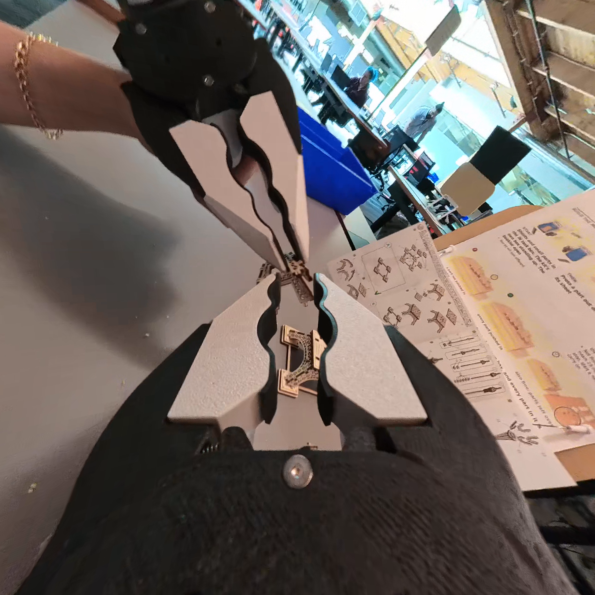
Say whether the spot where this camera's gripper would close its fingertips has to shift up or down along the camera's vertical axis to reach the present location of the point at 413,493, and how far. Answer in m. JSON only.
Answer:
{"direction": "down", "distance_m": 0.051}

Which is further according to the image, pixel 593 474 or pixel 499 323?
pixel 499 323

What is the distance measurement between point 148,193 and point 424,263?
0.384m

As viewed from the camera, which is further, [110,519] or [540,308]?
[540,308]

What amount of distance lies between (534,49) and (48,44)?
25.258 feet

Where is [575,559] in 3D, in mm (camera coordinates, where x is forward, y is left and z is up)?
(1890, -2101, -1986)

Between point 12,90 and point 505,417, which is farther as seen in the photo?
point 505,417

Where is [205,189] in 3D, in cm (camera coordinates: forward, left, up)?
(14.2, 5.2, 6.1)

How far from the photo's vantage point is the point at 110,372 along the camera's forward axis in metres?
0.177

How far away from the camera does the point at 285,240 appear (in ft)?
1.425

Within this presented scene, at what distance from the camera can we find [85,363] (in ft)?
0.562

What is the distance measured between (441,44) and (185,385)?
3.924 metres

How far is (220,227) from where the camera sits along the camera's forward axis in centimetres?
33.8

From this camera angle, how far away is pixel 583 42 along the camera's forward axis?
381.8 centimetres

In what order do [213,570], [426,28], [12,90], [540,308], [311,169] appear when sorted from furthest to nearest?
1. [426,28]
2. [311,169]
3. [540,308]
4. [12,90]
5. [213,570]

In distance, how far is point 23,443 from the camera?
0.136m

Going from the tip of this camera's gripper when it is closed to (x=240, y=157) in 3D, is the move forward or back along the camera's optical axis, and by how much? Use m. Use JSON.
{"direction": "forward", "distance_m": 0.039}

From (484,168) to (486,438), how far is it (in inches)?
83.71

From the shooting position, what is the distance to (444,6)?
4.341m

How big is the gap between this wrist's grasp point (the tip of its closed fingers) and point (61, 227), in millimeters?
211

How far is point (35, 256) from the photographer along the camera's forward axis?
0.187m

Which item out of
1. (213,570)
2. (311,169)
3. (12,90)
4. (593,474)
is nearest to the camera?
(213,570)

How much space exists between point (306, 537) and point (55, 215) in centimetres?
29.1

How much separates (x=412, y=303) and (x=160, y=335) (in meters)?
0.330

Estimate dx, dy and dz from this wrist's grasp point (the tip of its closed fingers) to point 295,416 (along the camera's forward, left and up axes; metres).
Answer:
(0.099, 0.002, -0.135)

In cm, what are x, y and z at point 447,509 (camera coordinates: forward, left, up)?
(4.5, -2.7, -3.8)

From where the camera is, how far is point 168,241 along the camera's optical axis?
27.1 centimetres
